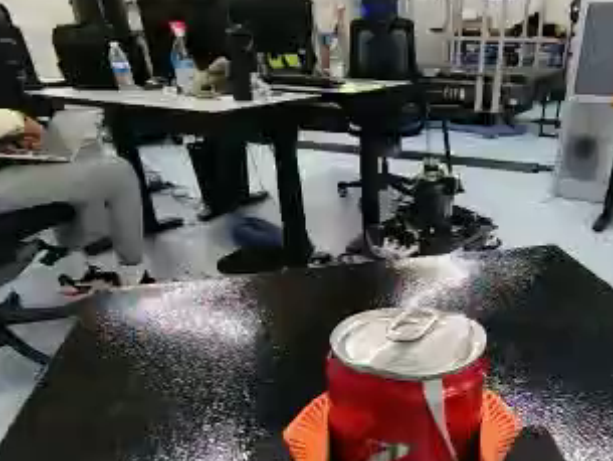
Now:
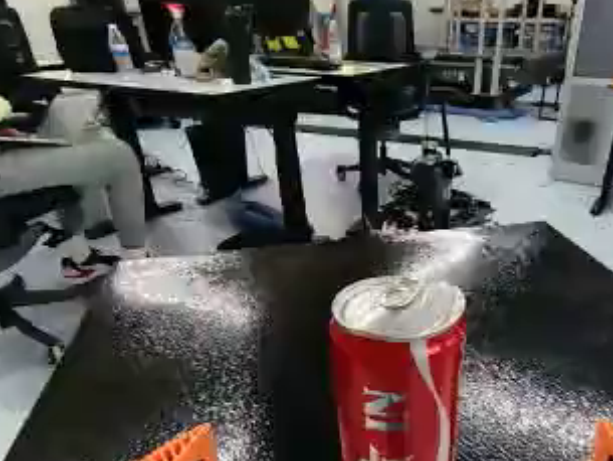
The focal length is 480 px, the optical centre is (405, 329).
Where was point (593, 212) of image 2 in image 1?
[595, 229]
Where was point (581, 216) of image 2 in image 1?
[584, 233]
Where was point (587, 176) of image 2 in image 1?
[589, 192]
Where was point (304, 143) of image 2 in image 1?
[305, 160]
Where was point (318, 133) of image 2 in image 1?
[319, 150]
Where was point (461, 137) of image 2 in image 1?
[462, 154]
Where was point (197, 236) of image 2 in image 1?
[197, 252]
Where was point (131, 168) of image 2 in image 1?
[130, 184]
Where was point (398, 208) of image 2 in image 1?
[400, 224]
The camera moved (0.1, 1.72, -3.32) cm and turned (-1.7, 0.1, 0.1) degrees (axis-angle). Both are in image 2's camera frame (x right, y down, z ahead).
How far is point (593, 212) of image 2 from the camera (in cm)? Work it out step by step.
In image 1: (595, 229)
Lens distortion: small
Without the rotation = (595, 229) rotated by (1.7, -0.1, -0.1) degrees = (595, 214)
Parallax in x = 595 - 593 = 2 px, too small to triangulate
Depth ≈ 291.1 cm
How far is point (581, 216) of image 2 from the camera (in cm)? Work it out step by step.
In image 1: (584, 233)
Lens distortion: small
Without the rotation = (584, 233) rotated by (1.7, -0.1, -0.1) degrees = (584, 218)
Parallax in x = 584 - 581 = 3 px, too small to triangulate
Depth ≈ 287.4 cm
